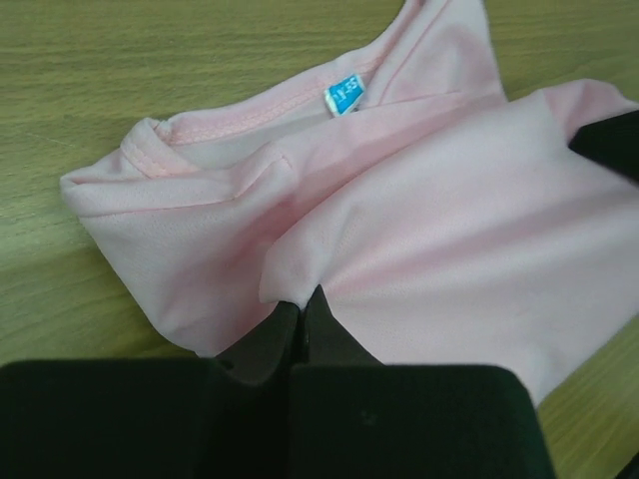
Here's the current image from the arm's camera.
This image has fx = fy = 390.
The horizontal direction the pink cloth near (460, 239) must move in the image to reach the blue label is left.
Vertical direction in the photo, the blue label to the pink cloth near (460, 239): down.
